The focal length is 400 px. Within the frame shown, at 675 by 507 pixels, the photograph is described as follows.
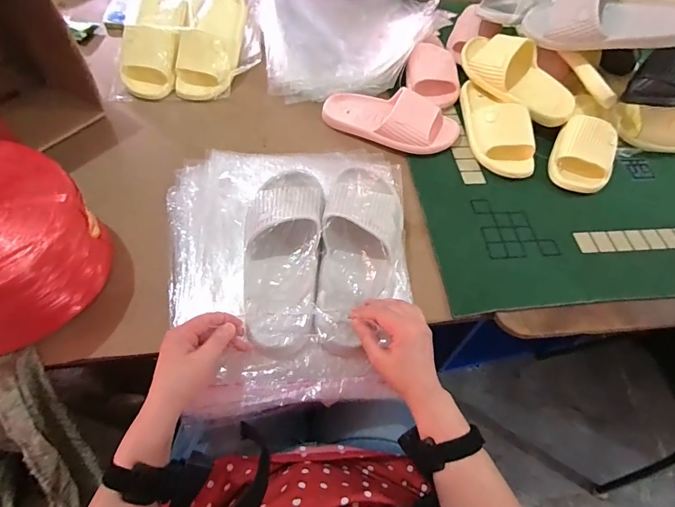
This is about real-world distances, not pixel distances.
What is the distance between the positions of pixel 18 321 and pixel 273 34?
751 millimetres

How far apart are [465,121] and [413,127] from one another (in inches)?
4.76

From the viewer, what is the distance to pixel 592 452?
1.192 metres

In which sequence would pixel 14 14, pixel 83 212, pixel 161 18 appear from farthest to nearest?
pixel 161 18, pixel 14 14, pixel 83 212

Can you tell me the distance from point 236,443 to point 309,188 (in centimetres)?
37.7

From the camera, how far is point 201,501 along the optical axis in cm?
49.3

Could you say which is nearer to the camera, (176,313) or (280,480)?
(280,480)

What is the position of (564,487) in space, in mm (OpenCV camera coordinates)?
(649, 670, 1094)

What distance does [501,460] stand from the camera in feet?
3.671

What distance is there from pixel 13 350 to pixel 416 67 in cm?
81.8

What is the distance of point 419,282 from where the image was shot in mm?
594

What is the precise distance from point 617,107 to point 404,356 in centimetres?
73.2

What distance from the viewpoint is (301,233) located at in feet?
1.737

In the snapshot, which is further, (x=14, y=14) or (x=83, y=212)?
(x=14, y=14)

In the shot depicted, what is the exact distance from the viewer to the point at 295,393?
498 mm

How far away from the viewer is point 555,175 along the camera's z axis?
0.726 meters

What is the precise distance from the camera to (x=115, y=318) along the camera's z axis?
0.541m

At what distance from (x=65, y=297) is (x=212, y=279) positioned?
0.177 metres

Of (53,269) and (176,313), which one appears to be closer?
(53,269)

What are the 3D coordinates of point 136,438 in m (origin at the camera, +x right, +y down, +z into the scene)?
(-0.211, 0.195, 0.415)

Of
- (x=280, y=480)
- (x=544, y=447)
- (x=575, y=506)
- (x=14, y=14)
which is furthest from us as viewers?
(x=544, y=447)

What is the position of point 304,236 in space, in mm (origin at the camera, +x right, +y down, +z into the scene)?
(-43, -21, 530)

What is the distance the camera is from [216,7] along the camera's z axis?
2.734ft
